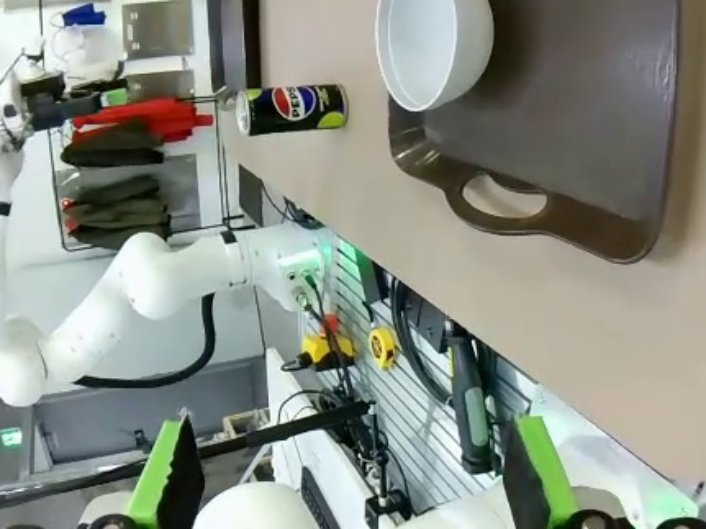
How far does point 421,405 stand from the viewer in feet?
2.97

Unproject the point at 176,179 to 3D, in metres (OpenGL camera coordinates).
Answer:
(-1.393, 0.675, -4.503)

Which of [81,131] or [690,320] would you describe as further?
[81,131]

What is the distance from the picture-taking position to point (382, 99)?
56.8cm

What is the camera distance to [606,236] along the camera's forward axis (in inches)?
12.37

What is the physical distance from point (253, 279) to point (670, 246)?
3.038 feet

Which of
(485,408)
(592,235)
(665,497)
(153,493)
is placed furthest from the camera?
(485,408)

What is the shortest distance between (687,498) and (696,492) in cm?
1.1

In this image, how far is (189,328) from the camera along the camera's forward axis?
487.4 cm

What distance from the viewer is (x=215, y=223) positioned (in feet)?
15.53

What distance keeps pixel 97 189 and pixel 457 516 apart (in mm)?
4396

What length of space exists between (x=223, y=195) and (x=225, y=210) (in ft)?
0.41

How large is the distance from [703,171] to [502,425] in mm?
511

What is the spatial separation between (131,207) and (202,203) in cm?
57.1

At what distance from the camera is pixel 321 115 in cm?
63.5

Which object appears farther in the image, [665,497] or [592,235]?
[665,497]

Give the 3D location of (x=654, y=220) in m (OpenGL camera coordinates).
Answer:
(0.155, 0.023, -0.278)

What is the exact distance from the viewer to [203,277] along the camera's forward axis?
3.591 ft

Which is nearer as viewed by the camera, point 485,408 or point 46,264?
point 485,408

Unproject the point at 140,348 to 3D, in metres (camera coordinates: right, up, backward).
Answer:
(-1.807, -0.709, -4.779)

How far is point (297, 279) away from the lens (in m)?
1.16

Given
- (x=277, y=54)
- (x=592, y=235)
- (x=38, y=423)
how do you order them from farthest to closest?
(x=38, y=423)
(x=277, y=54)
(x=592, y=235)

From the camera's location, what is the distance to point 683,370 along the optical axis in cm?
29.3
